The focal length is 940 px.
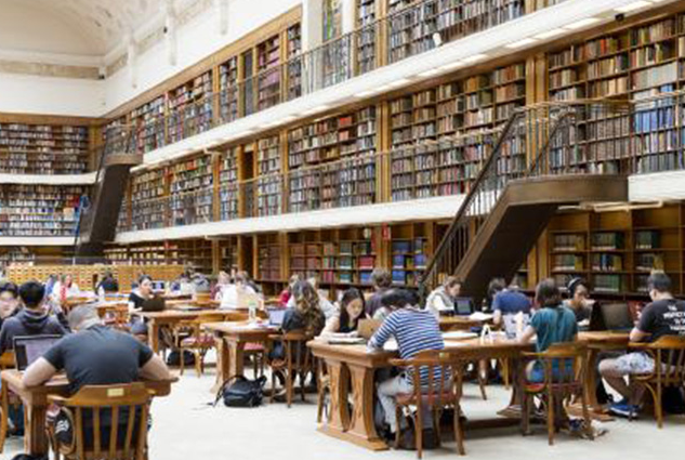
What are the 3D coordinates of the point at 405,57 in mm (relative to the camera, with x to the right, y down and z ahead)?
(858, -2352, 12867)

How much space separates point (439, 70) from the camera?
12037 millimetres

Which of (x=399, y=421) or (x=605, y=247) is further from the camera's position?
(x=605, y=247)

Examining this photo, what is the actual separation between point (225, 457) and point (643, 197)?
16.3 ft

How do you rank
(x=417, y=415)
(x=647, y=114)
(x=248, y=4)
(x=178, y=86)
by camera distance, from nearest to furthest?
(x=417, y=415) → (x=647, y=114) → (x=248, y=4) → (x=178, y=86)

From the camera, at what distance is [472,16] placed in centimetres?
1188

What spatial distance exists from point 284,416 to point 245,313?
9.55 ft

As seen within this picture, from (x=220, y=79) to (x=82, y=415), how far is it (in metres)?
16.3

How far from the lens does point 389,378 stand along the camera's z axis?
625 cm

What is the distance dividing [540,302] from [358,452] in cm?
166

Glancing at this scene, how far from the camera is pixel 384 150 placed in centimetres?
1389

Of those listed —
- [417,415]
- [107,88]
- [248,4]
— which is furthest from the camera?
[107,88]

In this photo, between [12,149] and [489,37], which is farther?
[12,149]

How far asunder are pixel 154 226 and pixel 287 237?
18.2ft

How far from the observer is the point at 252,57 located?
18.7 m

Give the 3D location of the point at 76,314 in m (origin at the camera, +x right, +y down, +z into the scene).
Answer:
(-1.32, 0.42, 4.68)

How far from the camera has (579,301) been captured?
8.30 metres

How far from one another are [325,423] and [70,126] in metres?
21.8

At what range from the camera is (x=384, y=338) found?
602 cm

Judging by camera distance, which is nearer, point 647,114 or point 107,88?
point 647,114

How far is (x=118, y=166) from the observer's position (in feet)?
75.0

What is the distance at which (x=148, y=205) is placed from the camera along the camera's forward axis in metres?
22.3

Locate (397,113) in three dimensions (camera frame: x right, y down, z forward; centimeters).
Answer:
(81, -172, 1390)
